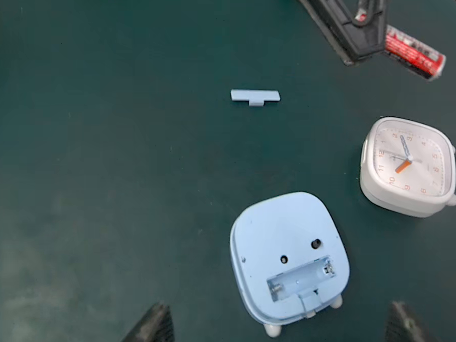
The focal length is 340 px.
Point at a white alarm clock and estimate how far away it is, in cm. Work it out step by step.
Position in the image: (410, 153)
Opposite edges: (361, 156), (455, 179)
Apparent size = √((455 − 361)² + (179 − 156)²) = 97 px
Physical size ≈ 10.0 cm
Depth = focal length × physical size / apparent size = 340 × 10.0 / 97 = 35.1 cm
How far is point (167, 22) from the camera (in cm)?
45.6
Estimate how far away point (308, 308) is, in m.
0.273
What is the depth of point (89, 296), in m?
0.275
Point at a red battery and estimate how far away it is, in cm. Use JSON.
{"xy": [420, 57], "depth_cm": 18.1}
